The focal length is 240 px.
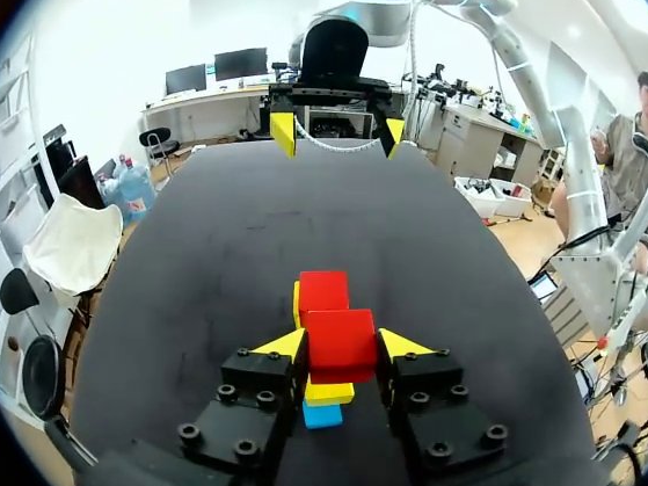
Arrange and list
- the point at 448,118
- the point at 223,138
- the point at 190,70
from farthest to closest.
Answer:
the point at 223,138
the point at 190,70
the point at 448,118

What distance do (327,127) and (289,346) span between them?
2.901 meters

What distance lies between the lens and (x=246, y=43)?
2108mm

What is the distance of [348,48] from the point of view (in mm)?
193

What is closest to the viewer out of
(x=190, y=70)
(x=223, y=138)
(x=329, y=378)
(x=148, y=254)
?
(x=329, y=378)

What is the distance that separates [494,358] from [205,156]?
768mm

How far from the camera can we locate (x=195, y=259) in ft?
1.067

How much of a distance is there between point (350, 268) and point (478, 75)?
3.557 m

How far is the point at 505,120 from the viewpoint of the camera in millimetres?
1856

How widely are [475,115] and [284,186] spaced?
82.70 inches

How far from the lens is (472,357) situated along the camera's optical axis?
222 millimetres

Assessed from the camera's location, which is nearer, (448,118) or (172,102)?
(448,118)

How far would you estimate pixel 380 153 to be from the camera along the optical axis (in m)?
0.621

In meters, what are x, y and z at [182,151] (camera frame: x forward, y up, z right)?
(2.531, 1.125, -1.787)

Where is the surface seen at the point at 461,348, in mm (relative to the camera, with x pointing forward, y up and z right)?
(232, -125, 158)

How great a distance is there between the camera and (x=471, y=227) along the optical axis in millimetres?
398

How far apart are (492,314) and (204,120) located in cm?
352.0

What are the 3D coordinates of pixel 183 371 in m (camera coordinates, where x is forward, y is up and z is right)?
(0.205, -0.138, -0.154)

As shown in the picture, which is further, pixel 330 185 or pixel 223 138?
pixel 223 138

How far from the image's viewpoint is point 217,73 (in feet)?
7.167

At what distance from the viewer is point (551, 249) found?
149.2cm

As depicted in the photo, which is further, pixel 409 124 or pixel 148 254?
pixel 409 124

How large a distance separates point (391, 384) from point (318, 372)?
3.6 cm
